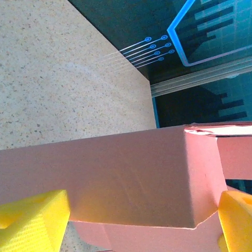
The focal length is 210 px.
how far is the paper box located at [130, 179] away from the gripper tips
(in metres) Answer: 0.015
